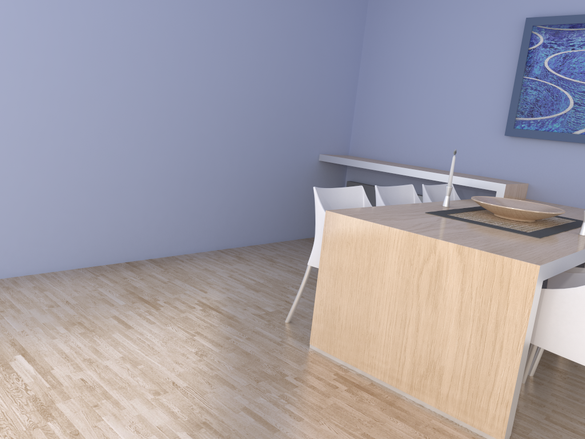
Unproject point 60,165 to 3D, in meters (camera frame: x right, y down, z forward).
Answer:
(-1.46, -0.34, 3.19)

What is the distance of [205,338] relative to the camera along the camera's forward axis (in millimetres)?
2569

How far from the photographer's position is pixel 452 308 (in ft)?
6.67

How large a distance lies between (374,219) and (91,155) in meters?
2.00

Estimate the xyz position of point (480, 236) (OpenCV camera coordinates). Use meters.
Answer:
(0.82, 0.08, 2.21)

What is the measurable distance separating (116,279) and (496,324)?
2.35m

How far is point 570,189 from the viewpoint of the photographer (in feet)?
12.6

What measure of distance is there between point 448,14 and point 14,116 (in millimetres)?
3524

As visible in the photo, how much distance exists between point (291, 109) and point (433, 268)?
2.78 metres

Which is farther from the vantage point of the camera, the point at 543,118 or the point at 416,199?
the point at 543,118

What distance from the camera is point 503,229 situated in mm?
2447

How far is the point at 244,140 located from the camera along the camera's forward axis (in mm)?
4216

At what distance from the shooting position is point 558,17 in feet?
12.3

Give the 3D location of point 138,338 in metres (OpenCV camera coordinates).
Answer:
(-0.76, 0.59, 2.49)

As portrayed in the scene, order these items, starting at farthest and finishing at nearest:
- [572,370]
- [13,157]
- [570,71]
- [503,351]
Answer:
[570,71]
[13,157]
[572,370]
[503,351]

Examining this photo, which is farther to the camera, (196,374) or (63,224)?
(63,224)

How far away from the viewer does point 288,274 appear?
379 centimetres

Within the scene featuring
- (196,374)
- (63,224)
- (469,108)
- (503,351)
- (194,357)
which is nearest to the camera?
(503,351)

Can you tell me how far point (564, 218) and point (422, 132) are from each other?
5.98 ft

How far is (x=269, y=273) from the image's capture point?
3770 millimetres

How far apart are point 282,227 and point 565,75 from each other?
2.61 metres

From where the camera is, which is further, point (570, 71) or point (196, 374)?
point (570, 71)

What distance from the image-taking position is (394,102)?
4.84m
